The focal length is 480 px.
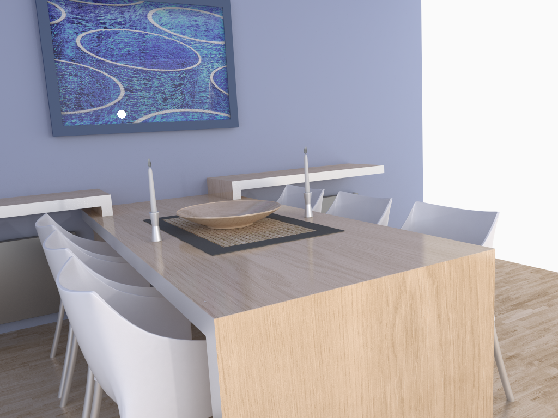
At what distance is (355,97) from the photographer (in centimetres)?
413

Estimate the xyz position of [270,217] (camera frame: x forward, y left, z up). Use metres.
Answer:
(2.41, 0.04, -0.04)

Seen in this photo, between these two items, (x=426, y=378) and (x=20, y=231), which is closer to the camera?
(x=426, y=378)

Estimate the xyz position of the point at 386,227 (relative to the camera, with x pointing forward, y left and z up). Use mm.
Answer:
(2050, -457, -77)

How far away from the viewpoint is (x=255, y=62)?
144 inches

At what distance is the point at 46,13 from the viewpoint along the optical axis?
288cm

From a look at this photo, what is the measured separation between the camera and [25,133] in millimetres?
2955

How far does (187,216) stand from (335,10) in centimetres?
263

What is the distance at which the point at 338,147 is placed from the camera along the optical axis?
4.11 metres

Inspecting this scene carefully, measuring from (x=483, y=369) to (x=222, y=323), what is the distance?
3.32ft

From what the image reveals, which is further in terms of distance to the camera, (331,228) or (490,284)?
(331,228)

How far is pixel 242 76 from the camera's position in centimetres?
361

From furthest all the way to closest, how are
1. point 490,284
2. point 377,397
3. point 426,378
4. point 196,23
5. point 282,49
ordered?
point 282,49, point 196,23, point 490,284, point 426,378, point 377,397

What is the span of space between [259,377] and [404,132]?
3635 mm

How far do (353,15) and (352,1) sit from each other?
0.11 metres

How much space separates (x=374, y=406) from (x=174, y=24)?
9.09 ft

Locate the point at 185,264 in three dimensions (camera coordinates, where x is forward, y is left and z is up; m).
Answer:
(1.64, 0.32, -0.19)

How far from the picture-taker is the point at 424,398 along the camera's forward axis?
1522mm

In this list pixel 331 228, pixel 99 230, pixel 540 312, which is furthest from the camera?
pixel 540 312

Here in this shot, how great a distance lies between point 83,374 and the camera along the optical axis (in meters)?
2.42

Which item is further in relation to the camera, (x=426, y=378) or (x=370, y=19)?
(x=370, y=19)

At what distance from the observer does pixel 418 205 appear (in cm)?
222

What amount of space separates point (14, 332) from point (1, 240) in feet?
1.92
